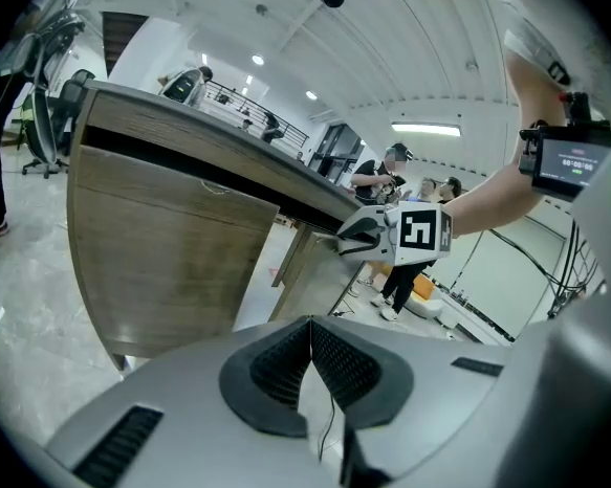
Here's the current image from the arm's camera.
The spot at pixel (309,182) is less than 10 cm from camera, true?
No.

Which is nearer to the camera, would you say: the spot at pixel (199,324) or the spot at pixel (446,161)?
The spot at pixel (199,324).

hey which is further back, the spot at pixel (164,263) or the spot at pixel (384,147)
The spot at pixel (384,147).

depth from camera for the spot at pixel (223,161)
Round it.
21 cm.

Please report the distance between the lens and the spot at pixel (242,295). Round it.
36 cm.

I'm wondering how far the spot at pixel (199,324) is from the spot at pixel (446,161). Round it.
463 cm.

